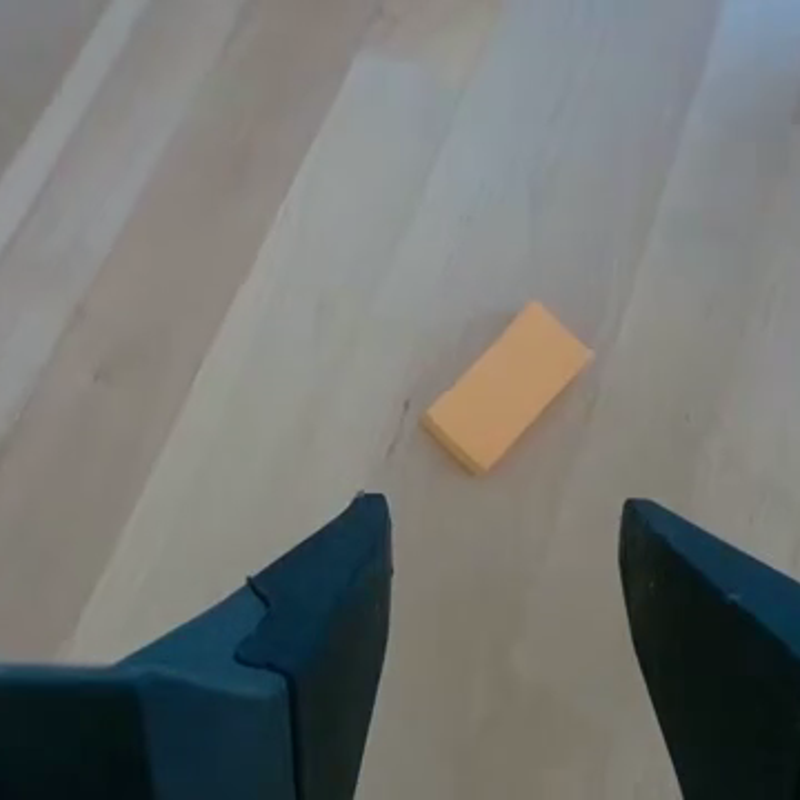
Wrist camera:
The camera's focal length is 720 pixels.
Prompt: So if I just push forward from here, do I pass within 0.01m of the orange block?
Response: No

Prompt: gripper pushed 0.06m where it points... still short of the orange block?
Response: Yes

